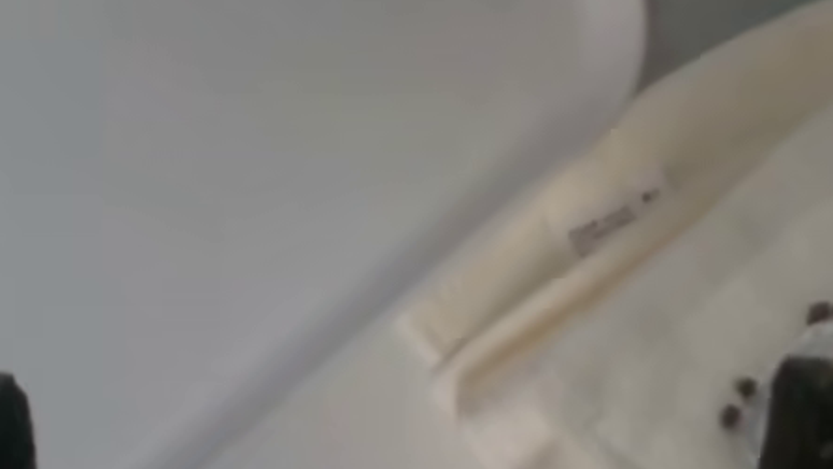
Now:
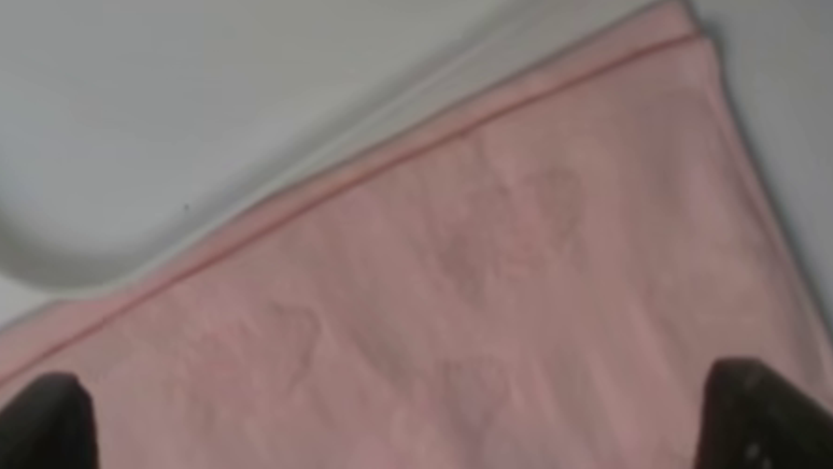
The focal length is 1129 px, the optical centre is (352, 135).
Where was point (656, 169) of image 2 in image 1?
out of view
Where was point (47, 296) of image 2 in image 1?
out of view
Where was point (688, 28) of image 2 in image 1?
out of view
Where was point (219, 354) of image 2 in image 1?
out of view
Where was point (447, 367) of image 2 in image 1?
out of view
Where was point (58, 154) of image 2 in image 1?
out of view
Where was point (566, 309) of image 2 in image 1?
out of view
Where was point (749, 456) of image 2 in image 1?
on the gripper
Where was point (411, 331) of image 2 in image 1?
out of view
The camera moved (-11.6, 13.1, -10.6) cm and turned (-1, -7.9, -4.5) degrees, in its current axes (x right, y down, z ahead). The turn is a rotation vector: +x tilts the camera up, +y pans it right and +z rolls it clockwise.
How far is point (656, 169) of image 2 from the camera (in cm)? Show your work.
In image 1: out of view, so can't triangulate
Estimated depth ≈ 33.4 cm
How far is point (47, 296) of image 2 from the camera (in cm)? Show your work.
In image 1: out of view, so can't triangulate
Estimated depth ≈ 30.3 cm
